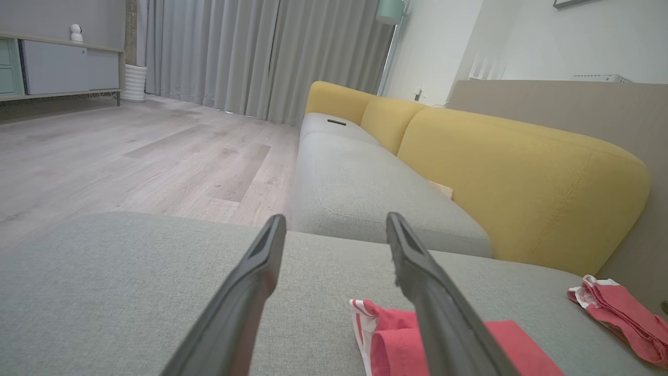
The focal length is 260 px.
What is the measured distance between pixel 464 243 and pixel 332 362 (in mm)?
600

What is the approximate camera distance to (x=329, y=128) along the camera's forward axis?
69.13 inches

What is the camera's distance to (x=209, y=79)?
3.339 m

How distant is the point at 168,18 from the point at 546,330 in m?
4.285

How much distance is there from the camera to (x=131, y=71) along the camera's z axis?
250.7cm

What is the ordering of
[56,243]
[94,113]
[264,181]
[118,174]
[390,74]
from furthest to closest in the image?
[390,74] > [94,113] > [264,181] > [118,174] > [56,243]

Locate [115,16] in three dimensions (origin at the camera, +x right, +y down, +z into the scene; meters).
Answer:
(-2.173, -1.817, 2.398)

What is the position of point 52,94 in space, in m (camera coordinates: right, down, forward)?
(-1.923, -0.715, 1.631)

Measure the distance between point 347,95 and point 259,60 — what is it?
144.0 centimetres

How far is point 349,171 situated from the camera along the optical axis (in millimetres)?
884

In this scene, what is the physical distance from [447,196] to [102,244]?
3.454 ft

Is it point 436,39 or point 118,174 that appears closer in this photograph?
point 118,174

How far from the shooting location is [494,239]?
79.0 cm

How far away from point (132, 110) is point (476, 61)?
2924 millimetres

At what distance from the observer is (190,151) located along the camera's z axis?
67.99 inches

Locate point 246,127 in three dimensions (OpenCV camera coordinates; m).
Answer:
(-0.980, -0.805, 2.864)

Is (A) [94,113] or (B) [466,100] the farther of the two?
(A) [94,113]

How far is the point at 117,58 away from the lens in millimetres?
2169

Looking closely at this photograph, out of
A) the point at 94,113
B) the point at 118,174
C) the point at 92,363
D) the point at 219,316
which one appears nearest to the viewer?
the point at 219,316

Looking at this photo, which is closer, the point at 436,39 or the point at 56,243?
the point at 56,243

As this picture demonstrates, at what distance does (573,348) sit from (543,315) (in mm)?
57

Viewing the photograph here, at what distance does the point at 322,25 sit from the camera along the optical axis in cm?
322.2

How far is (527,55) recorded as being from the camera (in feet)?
4.908
